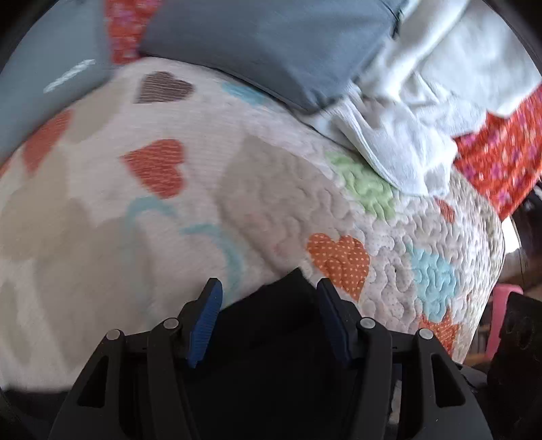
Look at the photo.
distance from camera to the spot at (150, 217):
126 millimetres
spatial distance the spot at (126, 218) to the pants at (271, 342):
125 millimetres
the spot at (431, 137) to the spot at (227, 225) straight line:
266 millimetres
3D distance between the spot at (254, 256) and the spot at (255, 157):
86 millimetres
lens-to-spot at (126, 218) distance:
120 millimetres
the spot at (431, 137) camera depth:
188 millimetres
farther item, the spot at (227, 225) vs the pants at (271, 342):
The spot at (227, 225)
